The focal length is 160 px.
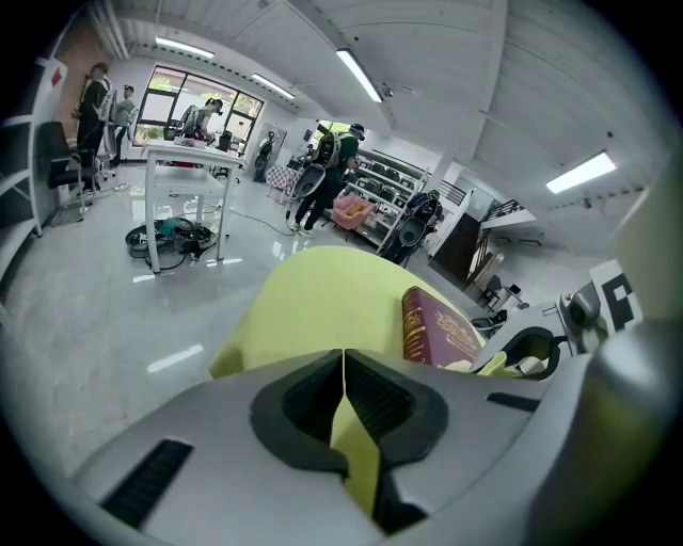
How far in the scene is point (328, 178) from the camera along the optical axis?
1.808 meters

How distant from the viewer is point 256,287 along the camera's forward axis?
3.788 ft

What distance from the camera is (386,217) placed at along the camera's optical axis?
3.467 meters

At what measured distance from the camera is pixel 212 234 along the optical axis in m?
1.208

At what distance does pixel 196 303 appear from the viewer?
0.790 m

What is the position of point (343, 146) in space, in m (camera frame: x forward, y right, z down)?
(1.597, 0.024, -1.472)

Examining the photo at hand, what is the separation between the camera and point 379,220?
10.841 ft

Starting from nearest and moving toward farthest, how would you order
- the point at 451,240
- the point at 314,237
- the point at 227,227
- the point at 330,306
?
the point at 330,306 → the point at 227,227 → the point at 314,237 → the point at 451,240

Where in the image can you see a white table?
(187, 161)

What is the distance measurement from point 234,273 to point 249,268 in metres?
0.149

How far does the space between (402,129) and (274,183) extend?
3.199m

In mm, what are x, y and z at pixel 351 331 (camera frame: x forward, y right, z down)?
(195, 13, 74)

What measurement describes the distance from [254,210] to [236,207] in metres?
0.288

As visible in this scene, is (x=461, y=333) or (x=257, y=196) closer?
(x=461, y=333)

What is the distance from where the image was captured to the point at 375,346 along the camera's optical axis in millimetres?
190

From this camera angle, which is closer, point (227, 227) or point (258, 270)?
point (258, 270)

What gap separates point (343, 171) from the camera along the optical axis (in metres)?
1.808

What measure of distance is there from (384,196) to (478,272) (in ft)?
13.092
